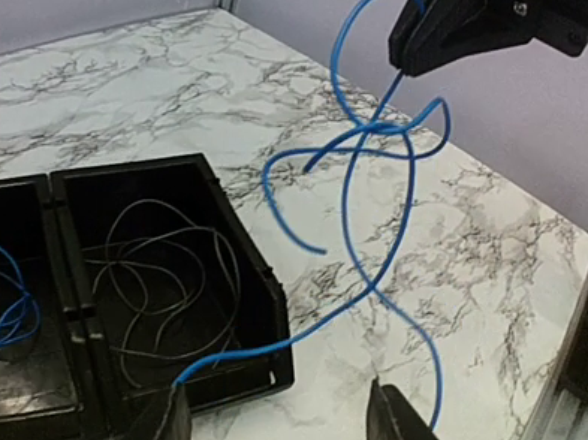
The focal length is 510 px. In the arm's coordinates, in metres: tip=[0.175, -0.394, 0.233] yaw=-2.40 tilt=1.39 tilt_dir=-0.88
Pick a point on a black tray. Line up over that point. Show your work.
Black tray: at (44, 385)
Going straight down, the gripper lands: below the picture
Gap right in the picture ≈ -0.104 m
Gap up in the picture ≈ 0.095 m
Picture right, in the arm's axes = (cos(yaw), sin(yaw)) = (cos(-2.40), sin(-2.40)) = (-0.737, -0.675)
Picture up, in the arm's axes = (-sin(yaw), cos(yaw)) = (0.675, -0.737)
Move = gap right · picture right + gap up · picture up = -0.104 · (-0.737, -0.675) + 0.095 · (0.675, -0.737) = (0.141, 0.000) m
New position = tip + move = (0.175, -0.394) + (0.141, 0.000) = (0.316, -0.394) m
Distance to move = √(0.141² + 0.000²) = 0.141 m
Lined up already (within 0.02 m)? 0.141 ≥ 0.02, so no
